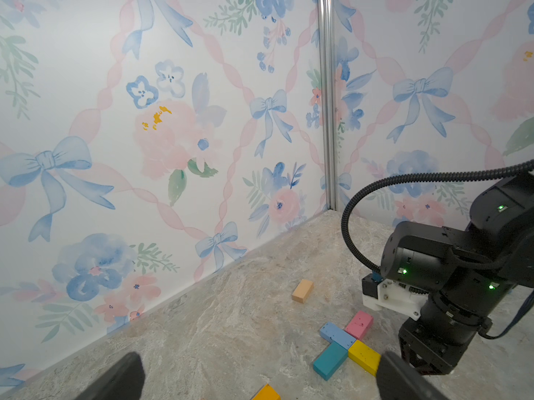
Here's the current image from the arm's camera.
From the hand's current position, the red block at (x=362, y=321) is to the right.
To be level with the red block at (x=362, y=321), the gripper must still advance 0.275 meters.
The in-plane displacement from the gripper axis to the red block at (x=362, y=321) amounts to 0.193 meters to the right and 0.280 meters down.
